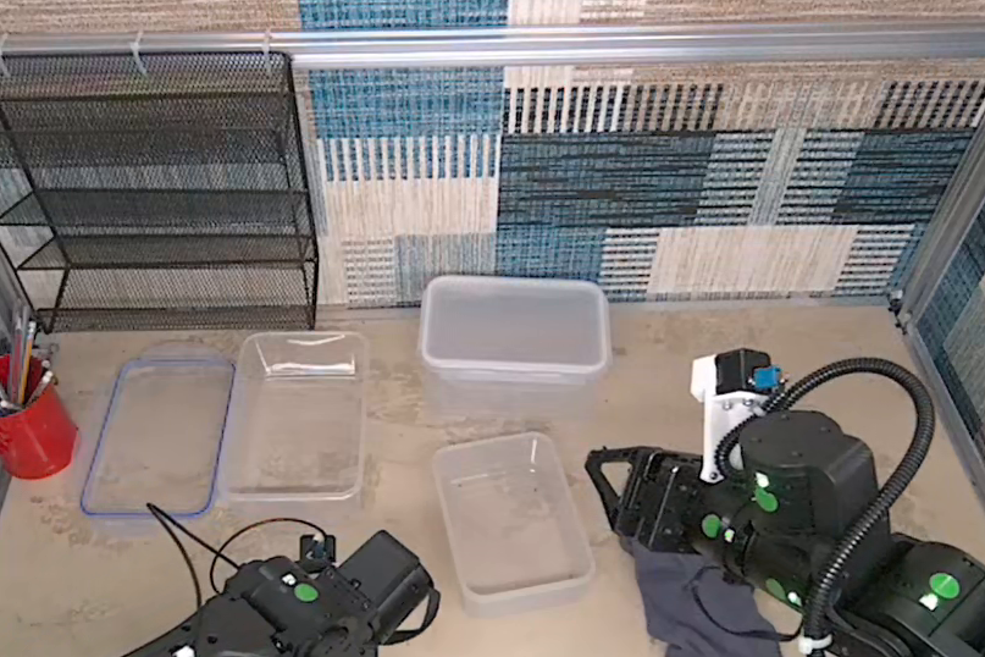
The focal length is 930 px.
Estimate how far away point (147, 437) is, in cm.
111.1
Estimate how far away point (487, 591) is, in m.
0.913
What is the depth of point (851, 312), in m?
1.253
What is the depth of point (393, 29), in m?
0.958
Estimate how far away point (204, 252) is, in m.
1.181
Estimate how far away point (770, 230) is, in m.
1.185
